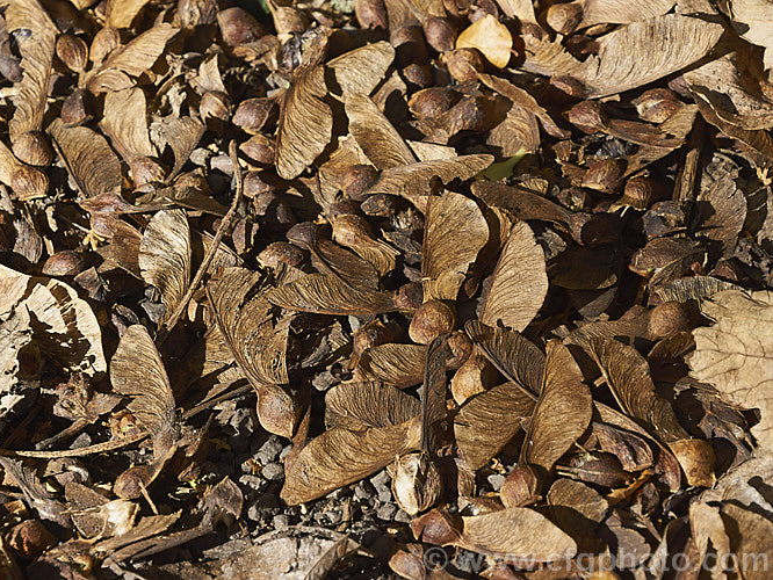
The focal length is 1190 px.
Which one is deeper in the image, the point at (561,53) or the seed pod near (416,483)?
The point at (561,53).
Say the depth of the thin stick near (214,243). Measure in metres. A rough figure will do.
About 0.32 m.
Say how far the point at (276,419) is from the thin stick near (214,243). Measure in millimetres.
About 53 mm.
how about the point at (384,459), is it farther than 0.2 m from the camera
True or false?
True.
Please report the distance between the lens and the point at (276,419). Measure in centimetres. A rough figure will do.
About 30 cm.
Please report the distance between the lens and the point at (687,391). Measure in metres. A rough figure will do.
About 0.30 m.
